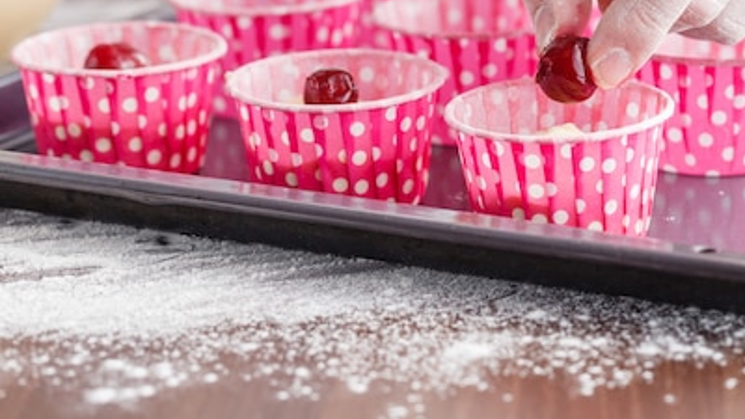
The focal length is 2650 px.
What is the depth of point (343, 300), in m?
0.725
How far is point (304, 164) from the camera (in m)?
0.804
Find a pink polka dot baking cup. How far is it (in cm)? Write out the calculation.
Position in the image: (561, 153)
Endpoints: (457, 142), (658, 164)
Span in pixels = sqrt((658 - 457)^2 + (164 - 142)^2) = 202 px
True span: about 5.9 cm
Distance = focal length * true span / span in pixels = 2650 * 5.9 / 202 = 77.4 cm
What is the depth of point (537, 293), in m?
0.729
